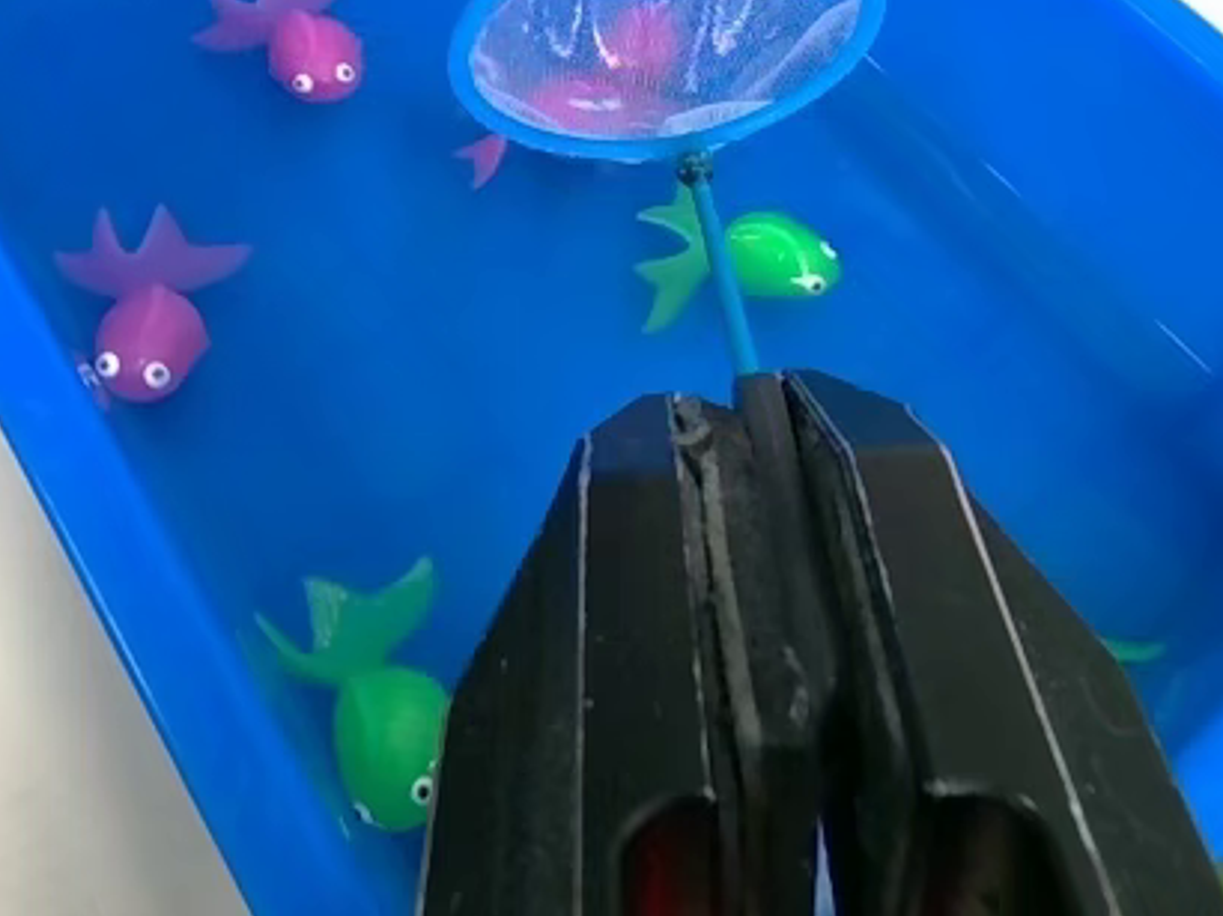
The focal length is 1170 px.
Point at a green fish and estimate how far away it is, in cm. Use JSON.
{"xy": [389, 708], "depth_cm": 17.4}
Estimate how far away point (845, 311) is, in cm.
23.6
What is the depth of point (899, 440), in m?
0.076
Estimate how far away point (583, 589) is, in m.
0.066
